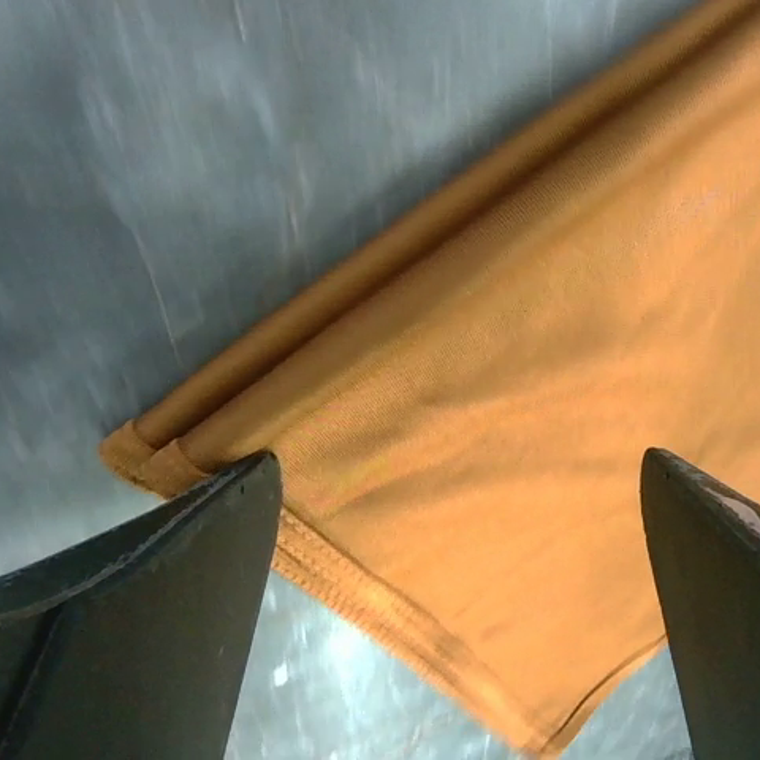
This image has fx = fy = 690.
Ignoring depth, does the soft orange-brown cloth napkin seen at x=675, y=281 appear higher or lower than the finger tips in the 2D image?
higher
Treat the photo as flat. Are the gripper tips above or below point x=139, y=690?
above
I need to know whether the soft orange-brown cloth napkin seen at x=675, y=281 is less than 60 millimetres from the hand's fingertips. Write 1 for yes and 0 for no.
0
